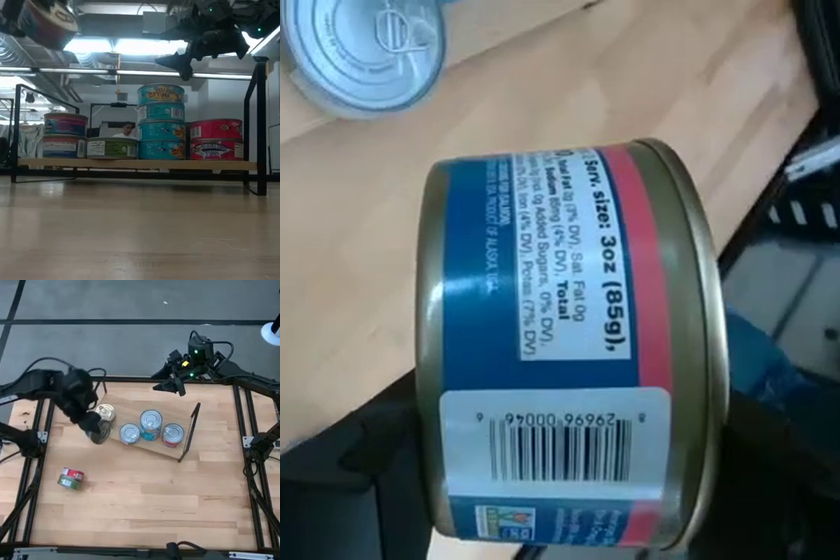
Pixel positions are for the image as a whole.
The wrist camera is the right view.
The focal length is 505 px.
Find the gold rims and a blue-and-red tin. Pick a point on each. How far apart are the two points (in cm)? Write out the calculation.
Gold rims: at (707, 451), depth ≈ 7.1 cm
Blue-and-red tin: at (556, 325), depth ≈ 7.2 cm
Offset in the image plane ≈ 2.8 cm
Depth offset = 7.2 - 7.1 = 0.1 cm
Total distance = sqrt(offset in the image plane^2 + depth offset^2) = sqrt(2.8^2 + 0.1^2) = 2.8 cm
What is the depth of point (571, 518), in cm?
7.6
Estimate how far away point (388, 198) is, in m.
0.352
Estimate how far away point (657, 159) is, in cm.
8.6
